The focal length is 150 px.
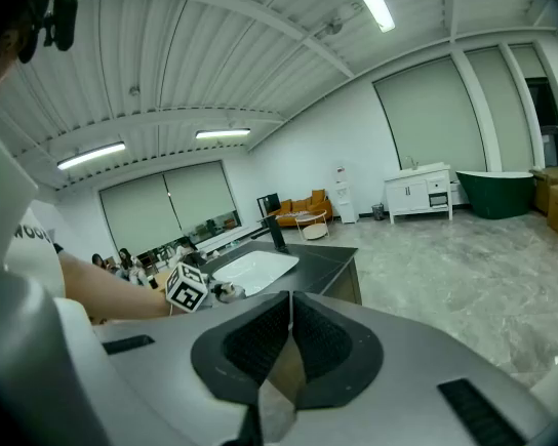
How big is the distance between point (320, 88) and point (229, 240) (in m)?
4.50

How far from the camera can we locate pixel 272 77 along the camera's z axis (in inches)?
75.81

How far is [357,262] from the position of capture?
166.1cm

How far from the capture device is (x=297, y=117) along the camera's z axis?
3258 millimetres

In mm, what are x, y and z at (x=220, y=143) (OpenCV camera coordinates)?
(-1697, -2239, 3951)

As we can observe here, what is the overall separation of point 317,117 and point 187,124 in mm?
2735

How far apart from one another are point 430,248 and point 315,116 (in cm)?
328.9

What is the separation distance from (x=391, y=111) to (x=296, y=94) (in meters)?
1.88

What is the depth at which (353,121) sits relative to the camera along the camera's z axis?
8.041 feet

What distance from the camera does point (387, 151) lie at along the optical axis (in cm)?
224.3

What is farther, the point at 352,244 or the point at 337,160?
the point at 337,160

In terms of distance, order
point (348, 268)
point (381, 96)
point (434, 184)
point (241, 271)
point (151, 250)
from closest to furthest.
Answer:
point (348, 268), point (241, 271), point (434, 184), point (381, 96), point (151, 250)

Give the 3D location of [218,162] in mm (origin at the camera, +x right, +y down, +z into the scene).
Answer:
(-1853, -1828, 4401)

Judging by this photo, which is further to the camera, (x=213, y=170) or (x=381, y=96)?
(x=213, y=170)

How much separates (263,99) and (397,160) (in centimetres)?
278.9

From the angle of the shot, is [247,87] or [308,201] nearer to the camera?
[247,87]

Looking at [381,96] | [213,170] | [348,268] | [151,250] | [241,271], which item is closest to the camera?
[348,268]

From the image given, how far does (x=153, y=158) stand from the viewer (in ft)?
10.52

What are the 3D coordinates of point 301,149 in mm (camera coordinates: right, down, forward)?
(528, -1822, 3542)

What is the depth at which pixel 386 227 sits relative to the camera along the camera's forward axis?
221.1 centimetres

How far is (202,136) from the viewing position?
8.204 ft

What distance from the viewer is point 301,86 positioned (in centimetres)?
233.7

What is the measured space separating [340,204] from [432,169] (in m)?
1.78
